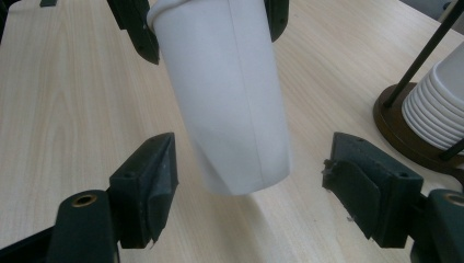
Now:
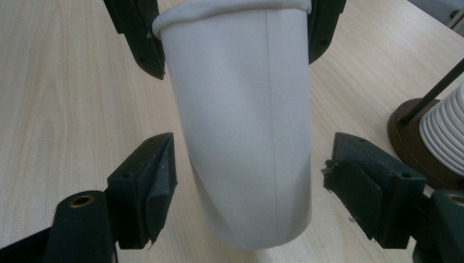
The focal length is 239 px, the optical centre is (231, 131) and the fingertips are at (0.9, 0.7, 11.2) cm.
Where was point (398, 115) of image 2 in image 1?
[382, 99]
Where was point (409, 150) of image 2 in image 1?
[393, 130]
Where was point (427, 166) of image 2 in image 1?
[410, 143]
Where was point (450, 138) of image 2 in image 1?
[429, 117]
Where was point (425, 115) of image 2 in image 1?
[406, 98]
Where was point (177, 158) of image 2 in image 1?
[179, 158]
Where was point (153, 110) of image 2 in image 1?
[154, 112]
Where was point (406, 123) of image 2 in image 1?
[389, 105]
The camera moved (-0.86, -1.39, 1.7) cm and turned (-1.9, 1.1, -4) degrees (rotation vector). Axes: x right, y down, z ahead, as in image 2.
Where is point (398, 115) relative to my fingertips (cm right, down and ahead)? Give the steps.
Match in image 1: (382, 99)
Lens distortion: small
With the camera's turn undone = (382, 99) rotated by (1.9, -1.1, 4) degrees = (378, 102)
Disparity in x = 378 - 398 = -20 px
Pixels from centre = 378 - 231 = 147 px
Depth = (focal length * move right - pixels from centre * move ahead) / disparity = (239 * (-0.86) - 147 * 1.7) / (-20) = (-205.54 - 249.9) / (-20) = -455.44 / (-20) = 22.8 cm
Right of the camera ≈ 16.1 cm
Down from the camera ≈ -1.5 cm
Offset = (right, down, depth) - fingertips = (16.1, -1.5, 22.8) - (0.9, 0.7, 11.2) = (15.2, -2.2, 11.6) cm
Would closing now pinch that exact spot? no
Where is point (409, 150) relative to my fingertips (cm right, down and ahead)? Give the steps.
Match in image 1: (393, 130)
Lens distortion: small
With the camera's turn undone = (393, 130) rotated by (1.9, -1.1, 4) degrees = (386, 133)
Disparity in x = 386 - 409 = -23 px
Pixels from centre = 386 - 231 = 155 px
Depth = (focal length * move right - pixels from centre * move ahead) / disparity = (239 * (-0.86) - 155 * 1.7) / (-23) = (-205.54 - 263.5) / (-23) = -469.04 / (-23) = 20.4 cm
Right of the camera ≈ 15.4 cm
Down from the camera ≈ 1.7 cm
Offset = (right, down, depth) - fingertips = (15.4, 1.7, 20.4) - (0.9, 0.7, 11.2) = (14.5, 1.0, 9.2) cm
Would closing now pinch that exact spot? no
